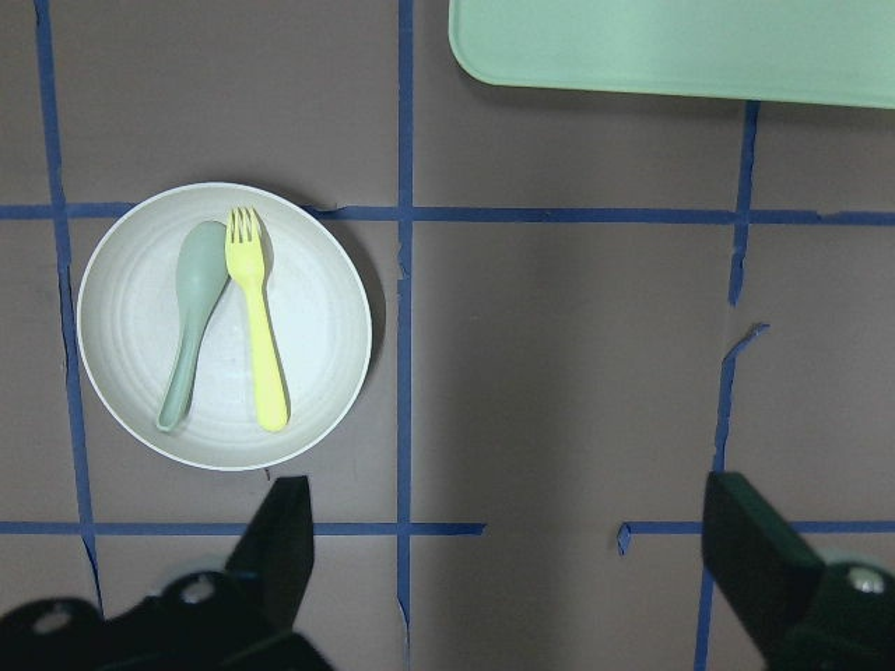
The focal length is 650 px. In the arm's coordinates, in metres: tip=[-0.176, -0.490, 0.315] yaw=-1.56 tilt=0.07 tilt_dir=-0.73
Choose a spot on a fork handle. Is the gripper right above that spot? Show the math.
Fork handle: at (271, 411)
Going straight down, the gripper lands at: (463, 319)
Gap right in the image ≈ -0.138 m
Gap up in the image ≈ -0.061 m
Image right, in the arm's axes = (cos(yaw), sin(yaw)) = (cos(-1.56), sin(-1.56)) = (0.011, -1.000)
Image up, in the arm's axes = (-sin(yaw), cos(yaw)) = (1.000, 0.011)
Move = gap right * image right + gap up * image up = -0.138 * (0.011, -1.000) + (-0.061) * (1.000, 0.011) = (-0.063, 0.137) m
Target = tip + move = (-0.176, -0.490) + (-0.063, 0.137) = (-0.239, -0.353) m
Distance to move = sqrt((-0.063)^2 + 0.137^2) = 0.151 m
Lined up (within 0.02 m)? 0.151 >= 0.02, so no
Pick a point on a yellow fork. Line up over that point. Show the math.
Yellow fork: at (244, 252)
Going straight down, the gripper lands at: (463, 319)
Gap right in the image ≈ -0.147 m
Gap up in the image ≈ 0.053 m
Image right, in the arm's axes = (cos(yaw), sin(yaw)) = (cos(-1.56), sin(-1.56)) = (0.011, -1.000)
Image up, in the arm's axes = (-sin(yaw), cos(yaw)) = (1.000, 0.011)
Move = gap right * image right + gap up * image up = -0.147 * (0.011, -1.000) + 0.053 * (1.000, 0.011) = (0.051, 0.148) m
Target = tip + move = (-0.176, -0.490) + (0.051, 0.148) = (-0.125, -0.342) m
Distance to move = sqrt(0.051^2 + 0.148^2) = 0.157 m
Already lined up (within 0.02 m)? 0.157 >= 0.02, so no
